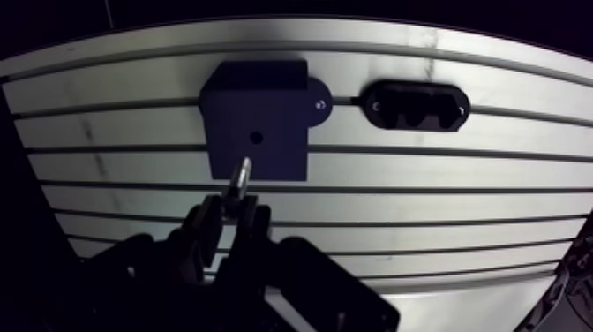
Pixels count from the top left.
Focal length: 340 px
[INFO] distant one of the point at (510, 125), the point at (506, 211): The point at (506, 211)
[INFO] the point at (171, 104) depth estimate: 307 millimetres
[INFO] the point at (37, 159) camera range: 344 millimetres
[INFO] the point at (264, 124) z-depth: 233 millimetres
[INFO] the point at (301, 91) z distance from camera: 218 millimetres
[INFO] the point at (228, 94) camera range: 220 millimetres
